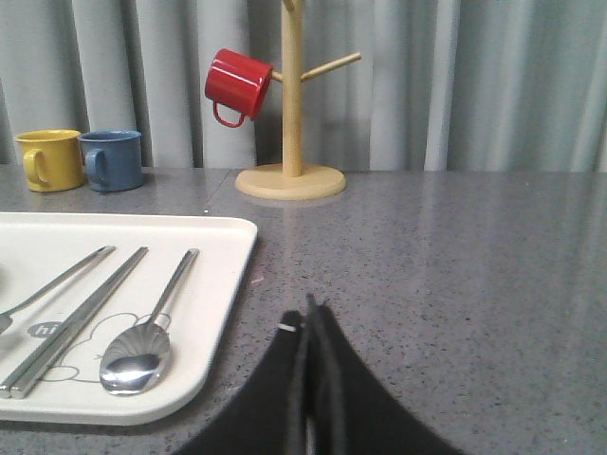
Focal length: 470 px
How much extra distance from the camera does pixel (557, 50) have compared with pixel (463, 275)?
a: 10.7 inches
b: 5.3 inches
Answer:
a
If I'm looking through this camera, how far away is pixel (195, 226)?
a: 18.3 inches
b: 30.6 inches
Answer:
a
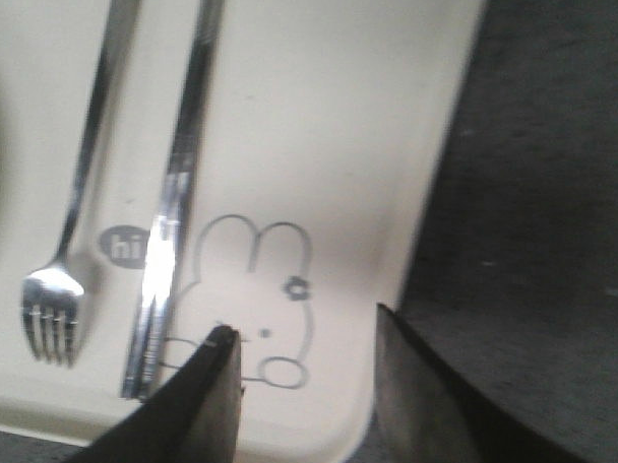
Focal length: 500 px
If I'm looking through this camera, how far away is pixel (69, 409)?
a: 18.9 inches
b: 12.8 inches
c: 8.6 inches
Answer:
c
